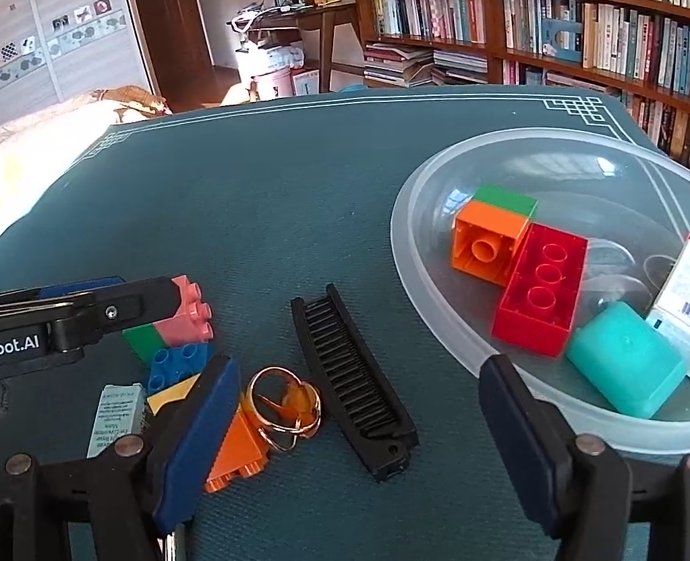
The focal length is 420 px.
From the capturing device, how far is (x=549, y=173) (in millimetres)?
243

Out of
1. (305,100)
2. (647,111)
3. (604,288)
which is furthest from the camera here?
(647,111)

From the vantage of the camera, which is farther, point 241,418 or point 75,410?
point 75,410

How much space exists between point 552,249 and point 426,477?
4.67 inches

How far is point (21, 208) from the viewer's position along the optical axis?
1.490ft

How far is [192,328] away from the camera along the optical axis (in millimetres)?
202

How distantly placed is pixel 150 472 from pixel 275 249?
20.7 cm

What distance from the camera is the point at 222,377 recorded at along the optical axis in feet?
0.344

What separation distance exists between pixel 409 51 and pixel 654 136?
3.574ft

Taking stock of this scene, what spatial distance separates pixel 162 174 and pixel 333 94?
0.243m

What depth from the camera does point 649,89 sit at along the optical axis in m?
0.837

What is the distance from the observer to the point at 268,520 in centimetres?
14.0

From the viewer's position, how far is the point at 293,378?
0.179 m

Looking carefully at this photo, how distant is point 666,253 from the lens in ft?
0.644

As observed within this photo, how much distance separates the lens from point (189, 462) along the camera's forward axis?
0.079 meters

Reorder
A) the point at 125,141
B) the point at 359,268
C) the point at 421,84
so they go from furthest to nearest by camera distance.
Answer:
the point at 421,84, the point at 125,141, the point at 359,268

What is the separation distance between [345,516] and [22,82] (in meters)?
3.790

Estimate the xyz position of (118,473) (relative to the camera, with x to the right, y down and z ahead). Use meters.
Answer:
(-0.045, 0.039, 0.067)

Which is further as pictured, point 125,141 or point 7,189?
point 7,189

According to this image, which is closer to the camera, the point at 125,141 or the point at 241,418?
the point at 241,418

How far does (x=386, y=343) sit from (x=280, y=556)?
0.109 metres

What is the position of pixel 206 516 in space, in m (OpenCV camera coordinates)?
(-0.057, 0.097, 0.144)

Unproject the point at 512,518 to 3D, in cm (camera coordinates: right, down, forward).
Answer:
(5.9, 8.7, 12.3)
